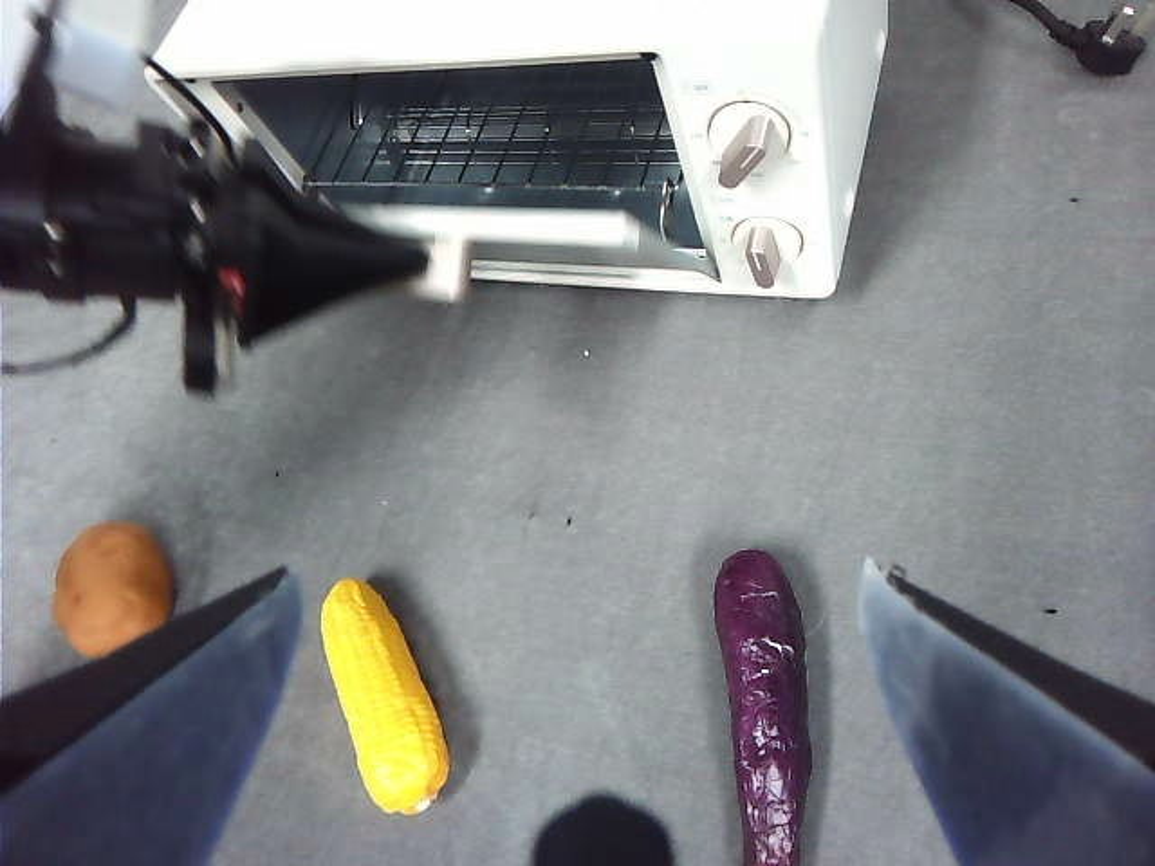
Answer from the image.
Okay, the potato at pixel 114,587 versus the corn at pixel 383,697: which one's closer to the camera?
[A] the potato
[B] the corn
[B] the corn

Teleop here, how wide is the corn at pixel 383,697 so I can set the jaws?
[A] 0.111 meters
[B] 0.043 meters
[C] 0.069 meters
[B] 0.043 meters

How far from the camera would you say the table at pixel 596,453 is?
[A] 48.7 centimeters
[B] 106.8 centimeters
[A] 48.7 centimeters

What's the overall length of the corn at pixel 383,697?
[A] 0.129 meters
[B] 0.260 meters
[A] 0.129 meters

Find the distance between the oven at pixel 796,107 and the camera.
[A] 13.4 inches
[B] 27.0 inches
[A] 13.4 inches

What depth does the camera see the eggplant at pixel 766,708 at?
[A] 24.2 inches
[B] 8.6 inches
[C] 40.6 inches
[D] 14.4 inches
[D] 14.4 inches

